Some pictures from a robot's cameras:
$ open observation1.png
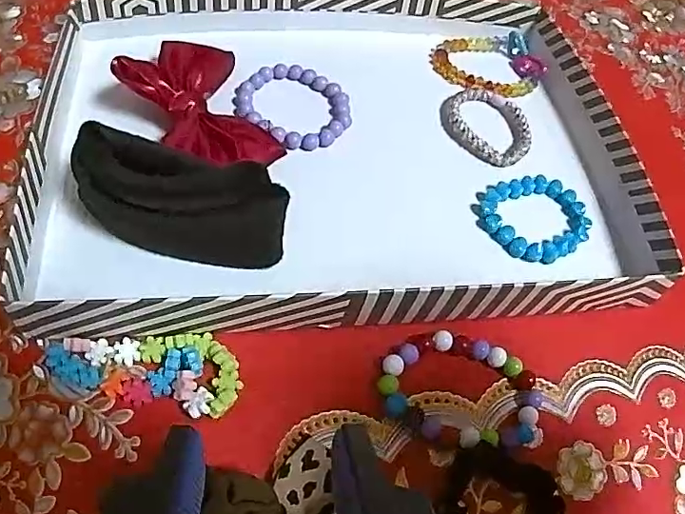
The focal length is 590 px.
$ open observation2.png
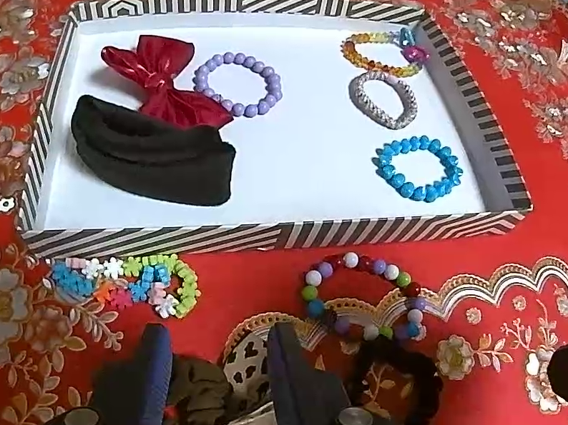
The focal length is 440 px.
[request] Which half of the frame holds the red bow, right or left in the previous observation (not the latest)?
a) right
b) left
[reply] b
